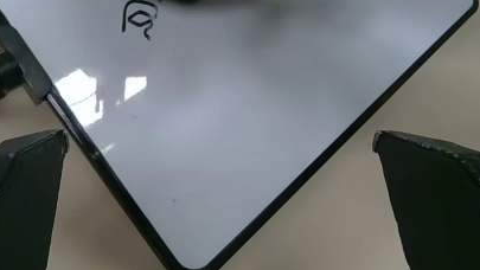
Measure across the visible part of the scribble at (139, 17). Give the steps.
Real size ~ 1.4 cm
Endpoints: (123, 13), (152, 21)
Size in pixels = sqrt((152 - 123)**2 + (21 - 13)**2) = 30 px
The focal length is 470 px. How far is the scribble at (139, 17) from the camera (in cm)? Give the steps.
Distance = focal length * real size / size in pixels = 470 * 1.4 / 30 = 21.9 cm
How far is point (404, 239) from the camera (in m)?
0.09
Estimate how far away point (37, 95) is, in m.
0.18
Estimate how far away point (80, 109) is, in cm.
18.8
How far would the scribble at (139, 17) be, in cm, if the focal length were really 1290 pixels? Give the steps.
Distance = focal length * real size / size in pixels = 1290 * 1.4 / 30 = 60.2 cm
